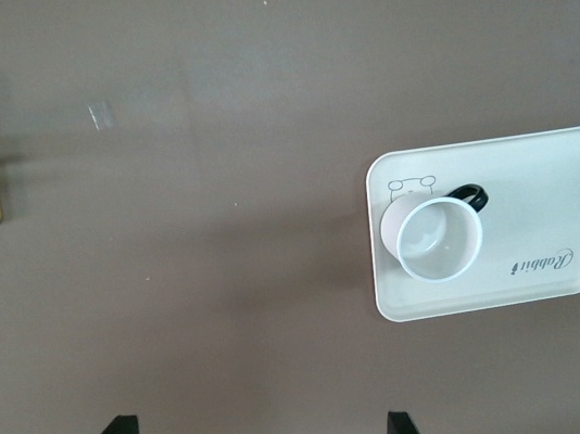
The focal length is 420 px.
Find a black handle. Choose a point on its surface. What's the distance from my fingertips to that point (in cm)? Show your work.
Where the fingertips would meet: pixel (265, 423), depth: about 16.4 cm
Black handle: pixel (470, 191), depth: about 49.3 cm
Forward = object depth - fingertip depth = 49.3 - 16.4 = 32.9 cm
Right of the fingertips: about 22.0 cm
Down from the fingertips: about -14.8 cm
Distance = sqrt(forward^2 + right^2 + down^2) = sqrt(32.9^2 + 22.0^2 + (-14.8)^2) = 42.3 cm
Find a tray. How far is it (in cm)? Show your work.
Position in the image: (543, 178)
Edges: (480, 141), (503, 305)
Apparent size = sqrt((503 - 480)^2 + (305 - 141)^2) = 166 px
Actual size: about 22.3 cm
Depth = focal length * actual size / apparent size = 420 * 22.3 / 166 = 56.4 cm
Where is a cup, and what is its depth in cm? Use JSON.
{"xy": [432, 234], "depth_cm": 53.6}
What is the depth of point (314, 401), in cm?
58.8
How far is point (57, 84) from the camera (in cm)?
45.1
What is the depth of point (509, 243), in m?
0.548
